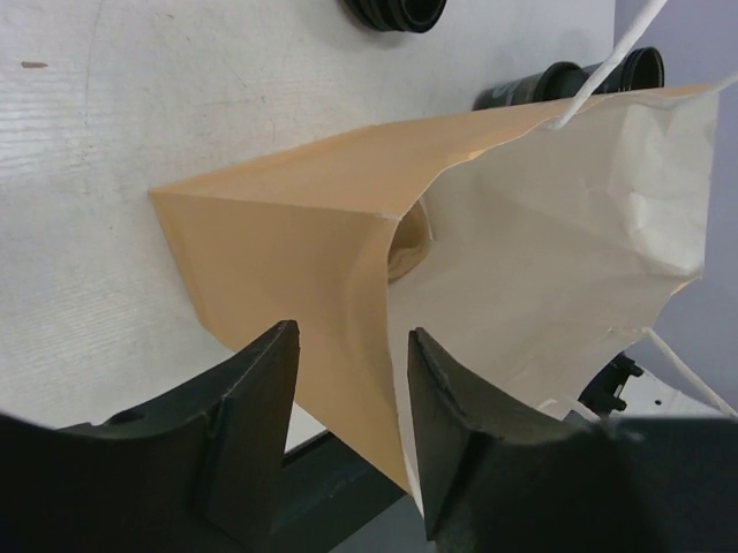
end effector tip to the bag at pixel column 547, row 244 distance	8 inches
